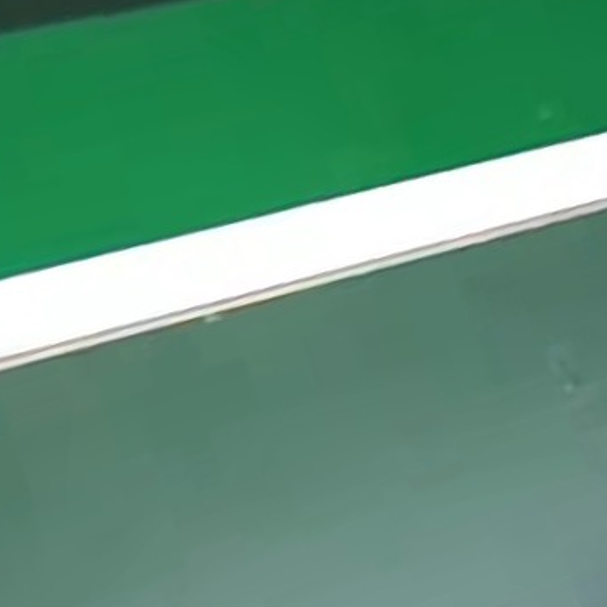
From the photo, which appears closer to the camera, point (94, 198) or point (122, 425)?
point (122, 425)

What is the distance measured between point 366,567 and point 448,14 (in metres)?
0.665

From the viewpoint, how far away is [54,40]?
1076 mm

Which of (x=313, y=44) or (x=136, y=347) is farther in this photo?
(x=313, y=44)

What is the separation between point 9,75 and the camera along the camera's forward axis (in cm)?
106.6

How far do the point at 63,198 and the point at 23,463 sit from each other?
0.620 meters

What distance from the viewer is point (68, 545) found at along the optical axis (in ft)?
1.764

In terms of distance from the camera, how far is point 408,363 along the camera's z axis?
22.92 inches

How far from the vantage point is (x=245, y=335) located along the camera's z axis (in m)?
0.586

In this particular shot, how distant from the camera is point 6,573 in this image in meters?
0.518

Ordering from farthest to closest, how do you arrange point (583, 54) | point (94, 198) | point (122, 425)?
1. point (94, 198)
2. point (583, 54)
3. point (122, 425)

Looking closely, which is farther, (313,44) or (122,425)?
(313,44)

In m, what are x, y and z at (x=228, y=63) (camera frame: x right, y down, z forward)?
(-0.079, -0.253, 1.120)

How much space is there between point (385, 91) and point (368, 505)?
0.639 metres

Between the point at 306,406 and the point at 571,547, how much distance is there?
15.8cm

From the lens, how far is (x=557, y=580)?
1.815 feet

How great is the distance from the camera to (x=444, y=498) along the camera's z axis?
1.884 feet

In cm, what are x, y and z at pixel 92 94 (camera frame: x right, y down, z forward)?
(-21.4, -21.5, 110.5)

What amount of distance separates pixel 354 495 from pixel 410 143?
632 mm

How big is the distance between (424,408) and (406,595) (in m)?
0.097

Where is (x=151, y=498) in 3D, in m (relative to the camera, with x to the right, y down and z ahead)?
(-0.075, 0.097, 0.559)

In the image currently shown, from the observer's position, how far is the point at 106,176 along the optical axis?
1132 mm

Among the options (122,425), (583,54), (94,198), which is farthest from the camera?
(94,198)
